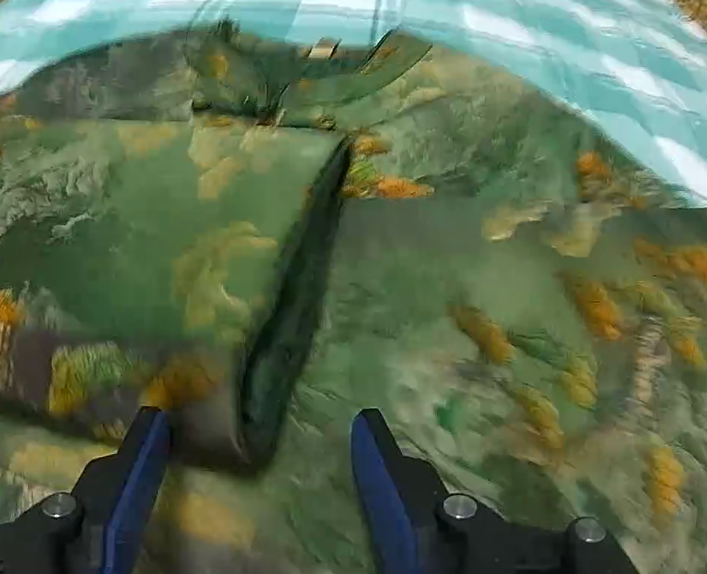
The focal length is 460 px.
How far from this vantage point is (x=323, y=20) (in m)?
0.370

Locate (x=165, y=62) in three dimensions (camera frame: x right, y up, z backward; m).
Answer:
(-0.118, 0.151, -0.259)

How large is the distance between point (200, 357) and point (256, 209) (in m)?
0.062

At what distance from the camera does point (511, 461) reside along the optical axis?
0.134 meters

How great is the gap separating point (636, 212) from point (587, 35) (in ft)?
1.266

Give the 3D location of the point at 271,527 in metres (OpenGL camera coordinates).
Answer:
(-0.022, -0.073, -0.124)

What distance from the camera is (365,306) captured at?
0.550 ft

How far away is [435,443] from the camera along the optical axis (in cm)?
13.8

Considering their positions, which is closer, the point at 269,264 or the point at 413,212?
the point at 269,264

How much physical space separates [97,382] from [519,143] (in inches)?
9.38

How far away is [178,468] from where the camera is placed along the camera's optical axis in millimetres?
129

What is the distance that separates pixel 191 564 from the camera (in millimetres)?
114

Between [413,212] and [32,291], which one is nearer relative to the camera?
[32,291]

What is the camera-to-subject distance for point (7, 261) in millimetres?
146

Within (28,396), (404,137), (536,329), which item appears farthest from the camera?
(404,137)

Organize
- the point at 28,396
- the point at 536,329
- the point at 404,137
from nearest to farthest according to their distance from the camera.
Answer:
the point at 28,396, the point at 536,329, the point at 404,137

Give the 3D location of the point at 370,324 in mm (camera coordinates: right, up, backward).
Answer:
(6, -13, -164)

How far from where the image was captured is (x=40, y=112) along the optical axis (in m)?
0.231

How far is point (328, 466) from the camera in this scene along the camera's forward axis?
13.6 cm

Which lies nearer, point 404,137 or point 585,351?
point 585,351

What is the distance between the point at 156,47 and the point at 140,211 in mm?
183

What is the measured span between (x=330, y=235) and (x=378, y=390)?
0.066 meters

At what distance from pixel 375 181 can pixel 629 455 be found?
6.29 inches
